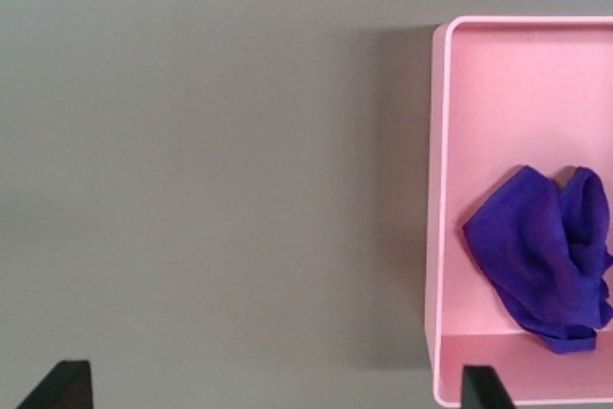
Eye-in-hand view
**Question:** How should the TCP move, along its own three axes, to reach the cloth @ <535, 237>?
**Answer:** right by 20.0 centimetres, down by 6.2 centimetres, forward by 38.2 centimetres

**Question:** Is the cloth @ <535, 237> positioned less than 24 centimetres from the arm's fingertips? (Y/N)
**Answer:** N

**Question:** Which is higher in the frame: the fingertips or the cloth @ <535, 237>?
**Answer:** the cloth @ <535, 237>

